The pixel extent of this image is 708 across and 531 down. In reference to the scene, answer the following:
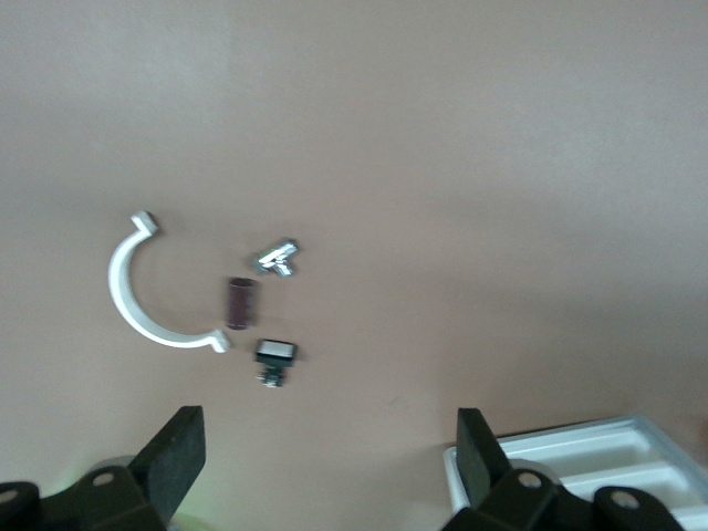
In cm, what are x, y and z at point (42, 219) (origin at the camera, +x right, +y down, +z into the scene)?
(-38.9, -6.3, 52.5)

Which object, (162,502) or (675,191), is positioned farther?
(675,191)

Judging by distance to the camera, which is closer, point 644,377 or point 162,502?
point 162,502

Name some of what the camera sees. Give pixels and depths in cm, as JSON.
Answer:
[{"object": "white curved clip", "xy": [129, 306], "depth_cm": 54.6}]

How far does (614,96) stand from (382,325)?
383mm

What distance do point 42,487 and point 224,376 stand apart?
14.09 inches

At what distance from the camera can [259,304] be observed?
1.833ft

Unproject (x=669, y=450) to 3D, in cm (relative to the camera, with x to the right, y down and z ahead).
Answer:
(39.9, 23.1, 54.3)

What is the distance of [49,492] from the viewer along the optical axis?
0.659 m

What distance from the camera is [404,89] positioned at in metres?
0.477

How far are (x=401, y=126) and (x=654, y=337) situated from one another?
44.2 centimetres

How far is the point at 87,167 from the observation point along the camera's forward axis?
0.505 meters

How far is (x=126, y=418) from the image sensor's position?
2.020 ft

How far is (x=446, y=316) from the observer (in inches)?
22.19

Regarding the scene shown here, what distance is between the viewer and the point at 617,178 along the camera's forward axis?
1.664ft

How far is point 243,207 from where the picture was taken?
520 millimetres

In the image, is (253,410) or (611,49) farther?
(253,410)

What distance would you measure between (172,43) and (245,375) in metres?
0.416
